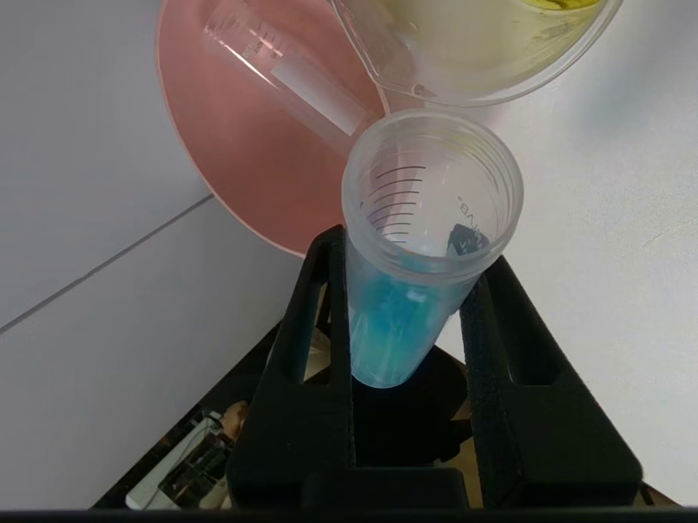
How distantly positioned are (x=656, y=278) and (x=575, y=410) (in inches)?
8.13

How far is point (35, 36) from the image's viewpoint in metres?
0.25

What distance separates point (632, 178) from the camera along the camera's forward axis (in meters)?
0.21

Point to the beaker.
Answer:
[469,51]

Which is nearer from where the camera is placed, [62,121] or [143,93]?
[62,121]

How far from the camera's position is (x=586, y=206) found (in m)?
0.24

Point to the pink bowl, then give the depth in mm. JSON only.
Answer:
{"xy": [230, 144], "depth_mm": 286}

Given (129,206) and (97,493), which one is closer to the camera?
(129,206)

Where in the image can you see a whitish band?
[287, 79]

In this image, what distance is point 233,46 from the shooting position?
252 millimetres

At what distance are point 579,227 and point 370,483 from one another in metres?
0.23

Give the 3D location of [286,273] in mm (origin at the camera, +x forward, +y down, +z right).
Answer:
(714, 18, -93)

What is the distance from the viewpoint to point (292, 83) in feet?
0.76

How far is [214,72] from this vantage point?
26.5cm

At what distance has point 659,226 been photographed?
22.1 centimetres

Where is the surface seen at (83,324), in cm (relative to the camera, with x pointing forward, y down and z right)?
(38.7, 5.1, -21.6)

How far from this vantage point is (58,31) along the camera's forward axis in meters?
0.26

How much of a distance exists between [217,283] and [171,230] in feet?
0.42

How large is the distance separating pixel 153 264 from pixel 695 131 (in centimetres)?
40.2
